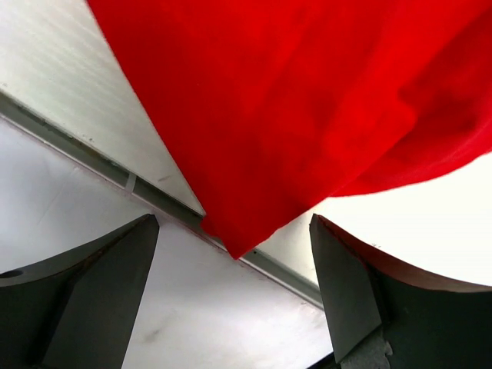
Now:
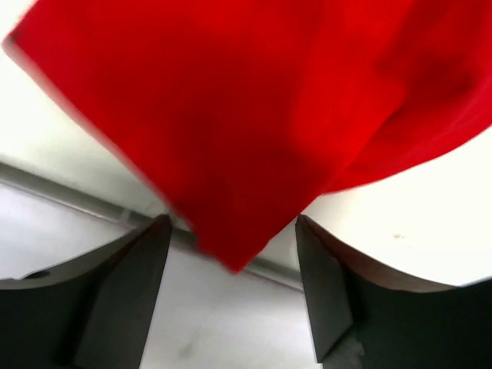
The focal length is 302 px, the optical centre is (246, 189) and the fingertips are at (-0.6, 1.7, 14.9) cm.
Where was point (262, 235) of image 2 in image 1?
[268, 226]
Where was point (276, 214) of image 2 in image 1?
[286, 208]
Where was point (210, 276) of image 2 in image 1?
[203, 260]
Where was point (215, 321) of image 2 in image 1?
[193, 308]
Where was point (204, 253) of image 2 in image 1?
[207, 234]
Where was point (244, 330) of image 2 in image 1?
[219, 319]
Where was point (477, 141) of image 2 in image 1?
[463, 171]
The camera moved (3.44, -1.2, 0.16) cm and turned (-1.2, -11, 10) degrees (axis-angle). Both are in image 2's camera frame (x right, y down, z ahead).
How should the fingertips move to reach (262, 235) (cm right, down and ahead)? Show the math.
In image 1: (268, 226)
Lens distortion: small
Corrected for the turn = (268, 226) rotated by (1.2, 11, -10) degrees = (333, 211)
Shift in x = 333 - 262 = 71 px
Pixels from centre = 333 - 246 = 87 px
Depth = (focal length * move right - pixels from centre * move ahead) / shift = (302 * 3.44 - 87 * 0.16) / 71 = (1038.88 - 13.92) / 71 = 1024.96 / 71 = 14.4 cm
Right of the camera = (x - centre x) * depth / focal length = (262 - 246) * 14.4 / 302 = 0.8 cm
Down from the camera = (y - centre y) * depth / focal length = (235 - 189) * 14.4 / 302 = 2.2 cm
From the fingertips = (right, down, depth) - fingertips = (0.8, 2.2, 14.4) - (-0.6, 1.7, 14.9) = (1.4, 0.5, -0.5) cm
If I closed now, would that point be between the fingertips? yes
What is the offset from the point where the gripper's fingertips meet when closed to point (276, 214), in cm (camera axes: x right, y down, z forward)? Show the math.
In image 1: (286, 208)
Lens distortion: small
Corrected for the turn = (286, 208) rotated by (1.2, 11, -10) degrees = (349, 190)
Shift in x = 349 - 276 = 73 px
Pixels from centre = 349 - 246 = 103 px
Depth = (focal length * move right - pixels from centre * move ahead) / shift = (302 * 3.44 - 103 * 0.16) / 73 = (1038.88 - 16.48) / 73 = 1022.4 / 73 = 14.0 cm
Right of the camera = (x - centre x) * depth / focal length = (276 - 246) * 14.0 / 302 = 1.4 cm
Down from the camera = (y - centre y) * depth / focal length = (214 - 189) * 14.0 / 302 = 1.2 cm
From the fingertips = (right, down, depth) - fingertips = (1.4, 1.2, 14.0) - (-0.6, 1.7, 14.9) = (2.0, -0.5, -0.9) cm
If I closed now, would that point be between the fingertips? maybe
